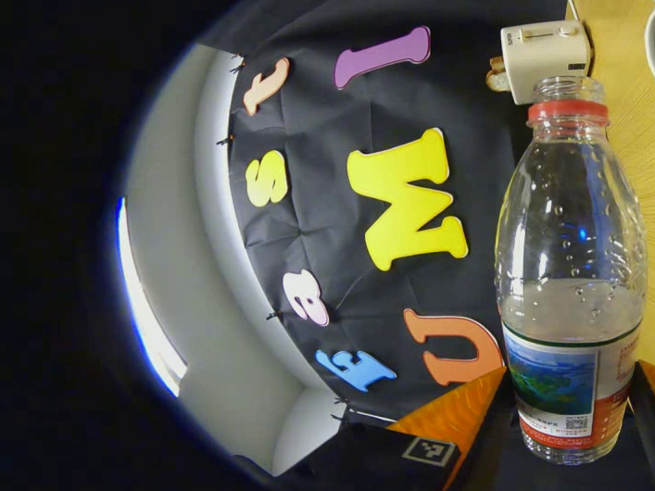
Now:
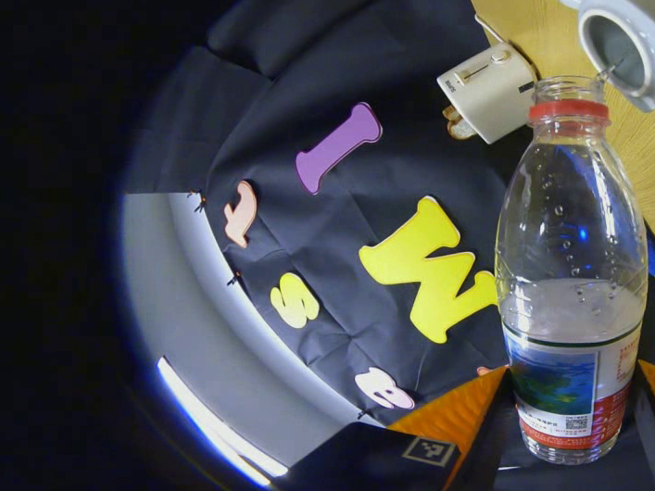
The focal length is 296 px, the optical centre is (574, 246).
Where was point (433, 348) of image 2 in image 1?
[372, 273]
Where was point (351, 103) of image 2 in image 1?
[416, 24]
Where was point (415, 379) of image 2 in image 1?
[341, 297]
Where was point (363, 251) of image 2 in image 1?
[353, 155]
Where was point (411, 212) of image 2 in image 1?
[415, 137]
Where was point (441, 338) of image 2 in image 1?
[385, 265]
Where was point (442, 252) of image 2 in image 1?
[425, 184]
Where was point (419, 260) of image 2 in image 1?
[400, 183]
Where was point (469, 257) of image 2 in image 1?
[447, 198]
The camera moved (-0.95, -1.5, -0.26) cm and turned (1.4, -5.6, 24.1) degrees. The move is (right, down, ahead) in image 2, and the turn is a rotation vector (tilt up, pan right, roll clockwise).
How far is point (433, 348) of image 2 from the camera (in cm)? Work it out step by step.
Match in image 1: (372, 273)
Lens distortion: too large to triangulate
Depth by eye ≈ 68.7 cm
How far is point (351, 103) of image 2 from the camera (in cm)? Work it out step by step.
Match in image 1: (416, 24)
Lens distortion: too large to triangulate
Depth by eye ≈ 53.0 cm
